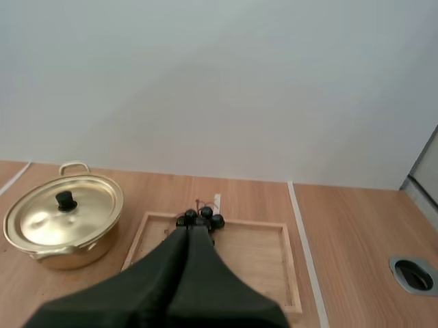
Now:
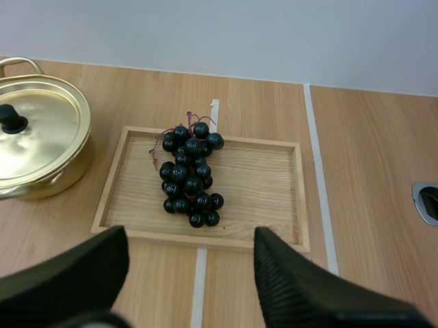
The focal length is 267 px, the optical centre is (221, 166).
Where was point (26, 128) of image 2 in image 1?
[75, 209]
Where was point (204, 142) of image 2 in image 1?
[209, 221]
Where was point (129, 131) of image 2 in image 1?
[148, 215]
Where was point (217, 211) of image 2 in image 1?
hidden
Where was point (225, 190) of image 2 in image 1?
[227, 263]
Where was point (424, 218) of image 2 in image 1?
[404, 287]
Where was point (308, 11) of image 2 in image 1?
[282, 130]
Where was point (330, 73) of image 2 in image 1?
[306, 173]
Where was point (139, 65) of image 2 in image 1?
[159, 170]
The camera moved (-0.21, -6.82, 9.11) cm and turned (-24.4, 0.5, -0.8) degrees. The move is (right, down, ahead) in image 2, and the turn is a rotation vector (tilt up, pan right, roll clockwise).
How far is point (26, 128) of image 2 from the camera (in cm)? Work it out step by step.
Same point in image 1: (75, 209)
Lens distortion: small
With the camera's turn undone = (75, 209) rotated by (24.4, -0.5, 0.8) degrees = (68, 91)
Parallax in x = 68 - 26 = 42 px
Pixels from centre = 68 - 221 = -153 px
Depth = (focal length * move right - pixels from centre * move ahead) / parallax = (267 * (-0.21) - (-153) * 9.11) / 42 = (-56.07 - (-1393.83)) / 42 = 1337.76 / 42 = 31.9 cm
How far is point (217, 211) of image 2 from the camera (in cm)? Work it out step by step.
Same point in image 1: hidden, so can't triangulate
Estimated depth ~ 34.9 cm
